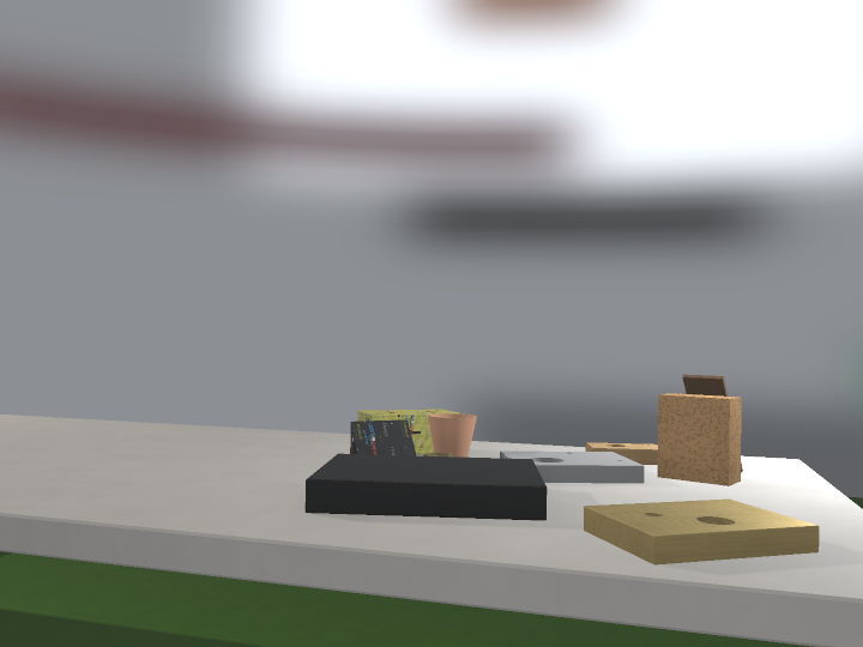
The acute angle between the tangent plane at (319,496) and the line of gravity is 0 deg.
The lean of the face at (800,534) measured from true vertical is 0 deg.
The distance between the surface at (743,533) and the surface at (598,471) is 10.9 inches.
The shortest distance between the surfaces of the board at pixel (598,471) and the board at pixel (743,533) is 6.8 inches.
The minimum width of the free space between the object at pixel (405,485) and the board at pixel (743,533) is 1.5 inches.
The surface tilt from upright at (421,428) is 0 deg.
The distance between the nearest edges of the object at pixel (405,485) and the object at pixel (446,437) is 4.7 inches.
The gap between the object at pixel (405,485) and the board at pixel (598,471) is 0.9 inches.
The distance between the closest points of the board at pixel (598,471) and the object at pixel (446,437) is 1.5 inches.
